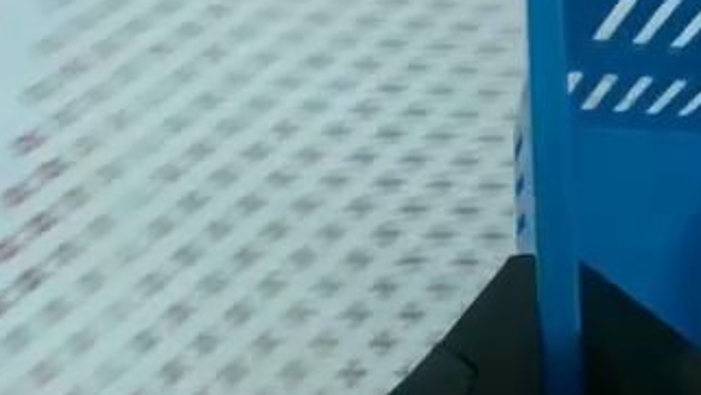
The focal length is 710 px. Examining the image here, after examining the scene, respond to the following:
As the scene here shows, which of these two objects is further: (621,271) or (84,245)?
(84,245)

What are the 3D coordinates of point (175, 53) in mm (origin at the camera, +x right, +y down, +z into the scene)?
(-53, -45, 230)

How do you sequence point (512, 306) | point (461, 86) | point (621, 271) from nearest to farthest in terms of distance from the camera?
point (512, 306), point (621, 271), point (461, 86)

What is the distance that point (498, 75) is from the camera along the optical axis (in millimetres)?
227

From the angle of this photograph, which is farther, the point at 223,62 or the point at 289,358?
the point at 223,62

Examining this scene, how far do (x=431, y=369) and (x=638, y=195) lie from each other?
0.326 ft

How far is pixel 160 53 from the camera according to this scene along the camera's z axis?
230mm

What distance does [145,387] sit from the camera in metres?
0.20

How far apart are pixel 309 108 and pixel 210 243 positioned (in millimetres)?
50

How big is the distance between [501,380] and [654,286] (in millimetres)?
94

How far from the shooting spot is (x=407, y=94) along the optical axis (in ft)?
0.74

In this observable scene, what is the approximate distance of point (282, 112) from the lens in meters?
0.22

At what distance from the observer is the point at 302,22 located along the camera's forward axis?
0.23 m

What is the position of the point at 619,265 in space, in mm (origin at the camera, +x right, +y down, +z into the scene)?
(58, 15, 146)

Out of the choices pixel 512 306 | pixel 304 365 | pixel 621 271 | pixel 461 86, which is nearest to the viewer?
pixel 512 306

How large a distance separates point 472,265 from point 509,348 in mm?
139

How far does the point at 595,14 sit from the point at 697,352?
0.07m

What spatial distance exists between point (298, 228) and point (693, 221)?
0.11 m

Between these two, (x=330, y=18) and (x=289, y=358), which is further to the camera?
(x=330, y=18)

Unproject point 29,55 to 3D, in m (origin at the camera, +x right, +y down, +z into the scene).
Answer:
(-0.094, -0.043, 0.230)

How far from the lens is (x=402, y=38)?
0.23 metres

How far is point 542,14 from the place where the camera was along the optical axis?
9.5 cm

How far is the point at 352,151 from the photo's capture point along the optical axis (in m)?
0.22
